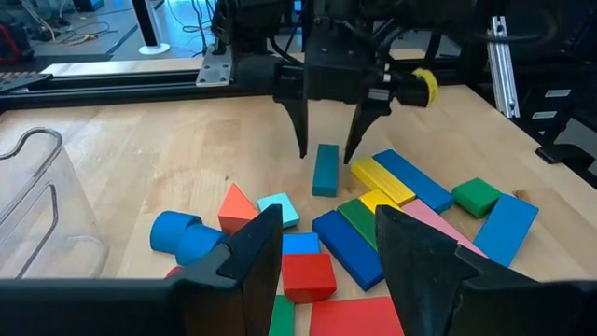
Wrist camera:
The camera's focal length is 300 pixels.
Q: Is it the case that point x=452, y=77 is closer to the camera than point x=547, y=251?
(A) No
(B) Yes
A: A
Q: Tell me by how much point x=256, y=150 is farther from the camera than point x=364, y=257.
(A) 5 inches
(B) 7 inches
A: A
Q: Range to point x=518, y=15?
(A) 32 inches
(B) 18 inches
A: B
Q: Which is the far one, point x=57, y=41 or point x=312, y=19?
(A) point x=57, y=41
(B) point x=312, y=19
A: A
Q: Estimate the real-world distance between point x=57, y=41 and point x=452, y=77.
(A) 158 inches
(B) 274 inches
A: A
Q: Find the real distance, not the image one, between point x=547, y=251 and point x=364, y=257.
(A) 3 inches
(B) 6 inches
(C) 13 inches
A: B
